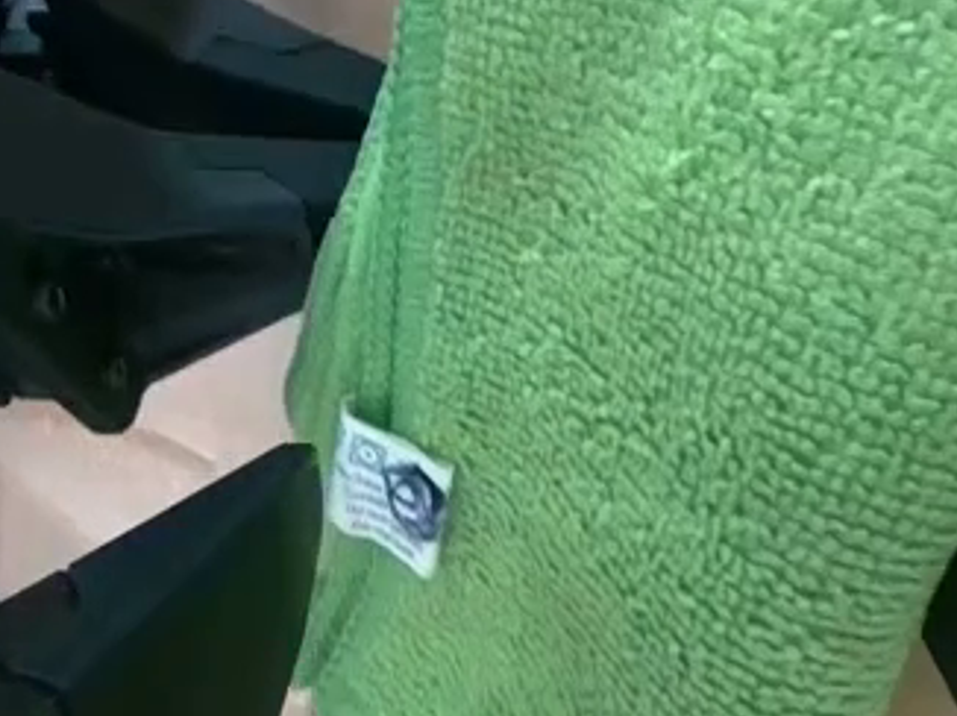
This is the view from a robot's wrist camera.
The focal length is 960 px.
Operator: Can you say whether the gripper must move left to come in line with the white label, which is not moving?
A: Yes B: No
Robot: A
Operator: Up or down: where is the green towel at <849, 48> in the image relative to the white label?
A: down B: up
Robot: B
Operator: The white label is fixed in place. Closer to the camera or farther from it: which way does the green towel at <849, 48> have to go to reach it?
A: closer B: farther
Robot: B
